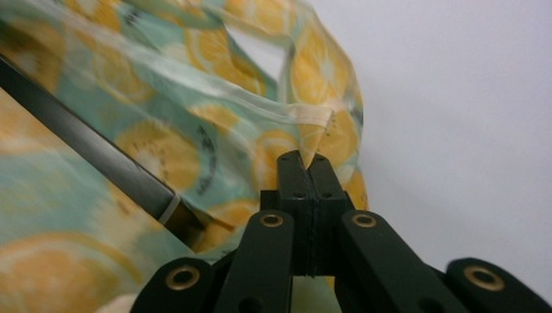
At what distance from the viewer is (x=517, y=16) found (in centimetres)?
22.4

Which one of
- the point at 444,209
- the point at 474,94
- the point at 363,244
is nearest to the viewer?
the point at 363,244

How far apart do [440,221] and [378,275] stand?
0.12 meters

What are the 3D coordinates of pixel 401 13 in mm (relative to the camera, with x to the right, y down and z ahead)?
(97, -109, 216)

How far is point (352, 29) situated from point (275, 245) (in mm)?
190

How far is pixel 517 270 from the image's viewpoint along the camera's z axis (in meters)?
0.14

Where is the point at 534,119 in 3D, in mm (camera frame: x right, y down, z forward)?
(168, -24, 183)

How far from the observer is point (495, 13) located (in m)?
0.22

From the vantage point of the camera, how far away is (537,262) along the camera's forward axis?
14.5 centimetres

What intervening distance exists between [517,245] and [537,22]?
0.19 meters

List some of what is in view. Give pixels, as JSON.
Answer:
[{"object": "printed cloth", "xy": [162, 149]}]

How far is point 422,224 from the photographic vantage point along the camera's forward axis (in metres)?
0.15

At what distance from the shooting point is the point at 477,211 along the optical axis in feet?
0.51

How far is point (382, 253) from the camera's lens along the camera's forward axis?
5.8 centimetres

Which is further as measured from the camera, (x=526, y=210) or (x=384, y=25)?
(x=384, y=25)

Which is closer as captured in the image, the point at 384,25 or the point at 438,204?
the point at 438,204

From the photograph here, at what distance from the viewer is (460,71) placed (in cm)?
19.5

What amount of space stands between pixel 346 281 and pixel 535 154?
17.7cm
